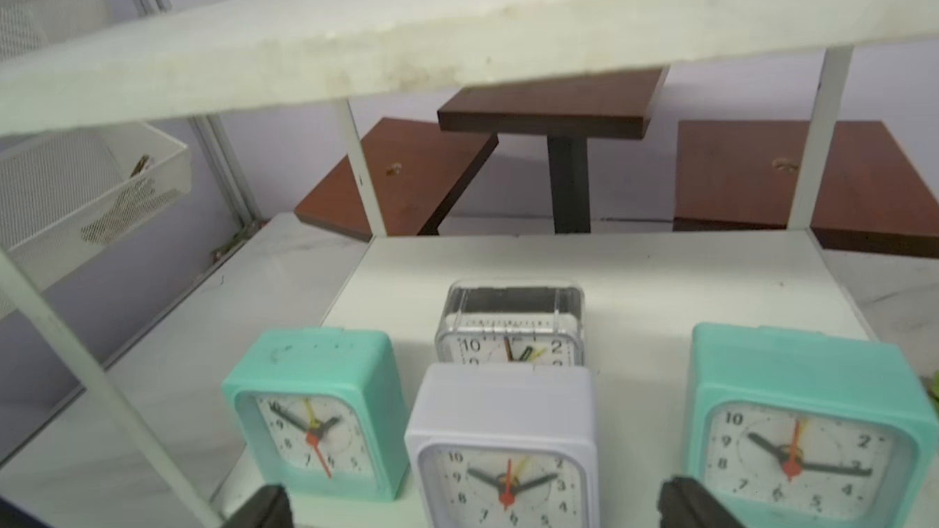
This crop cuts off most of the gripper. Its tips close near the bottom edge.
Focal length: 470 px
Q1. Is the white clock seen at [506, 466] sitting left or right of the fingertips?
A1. right

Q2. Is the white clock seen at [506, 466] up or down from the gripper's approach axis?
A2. down

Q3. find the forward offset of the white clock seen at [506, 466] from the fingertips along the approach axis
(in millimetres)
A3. 46

